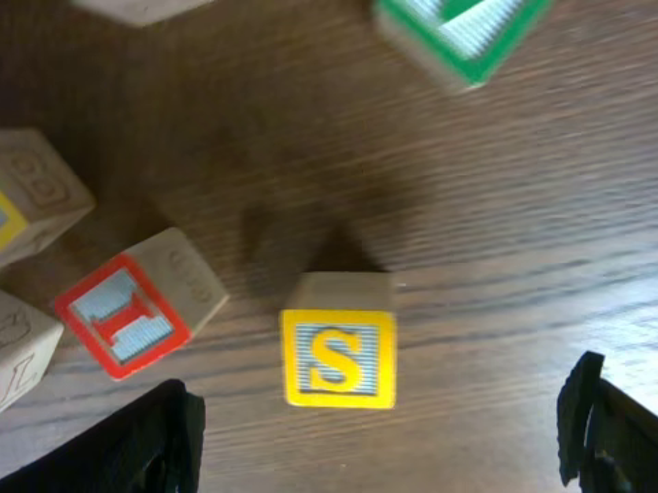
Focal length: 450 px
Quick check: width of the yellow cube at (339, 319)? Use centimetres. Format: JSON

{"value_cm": 3.1}

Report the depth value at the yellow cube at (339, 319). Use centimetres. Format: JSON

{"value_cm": 11.9}

